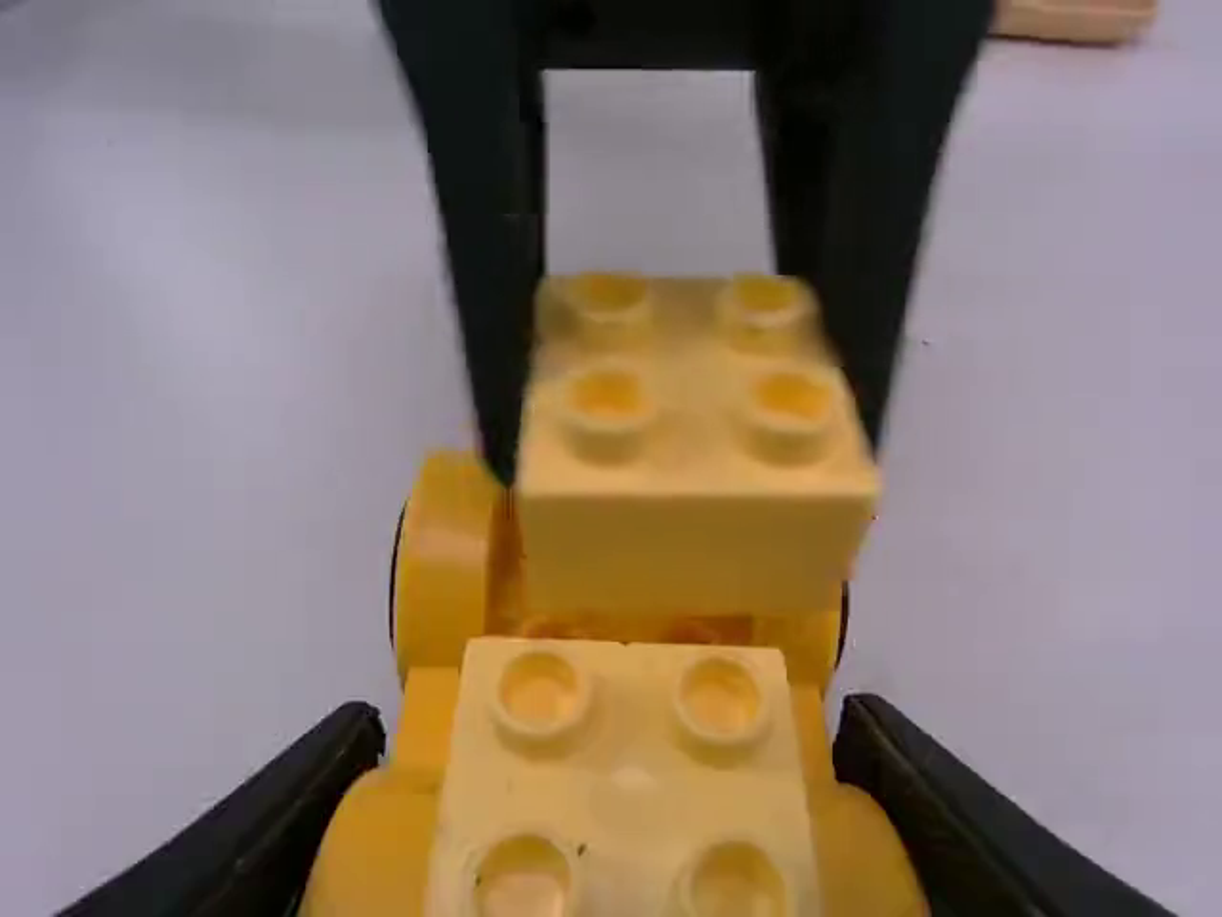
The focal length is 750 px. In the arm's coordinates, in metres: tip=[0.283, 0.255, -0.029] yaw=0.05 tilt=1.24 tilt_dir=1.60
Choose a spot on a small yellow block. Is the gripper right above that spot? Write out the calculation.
Small yellow block: at (697, 449)
Going straight down, the gripper lands at: (618, 742)
Offset right in the image: about 0.006 m
Offset up in the image: about 0.011 m
Image right, in the arm's axes = (cos(yaw), sin(yaw)) = (cos(0.05), sin(0.05)) = (0.999, 0.050)
Image up, in the arm's axes = (-sin(yaw), cos(yaw)) = (-0.050, 0.999)
Move = offset right * image right + offset up * image up = 0.006 * (0.999, 0.050) + 0.011 * (-0.050, 0.999) = (0.005, 0.011) m
Target = tip + move = (0.283, 0.255) + (0.005, 0.011) = (0.288, 0.266) m
Distance to move = sqrt(0.005^2 + 0.011^2) = 0.012 m
Lined up (within 0.02 m)? 0.012 < 0.02, so yes
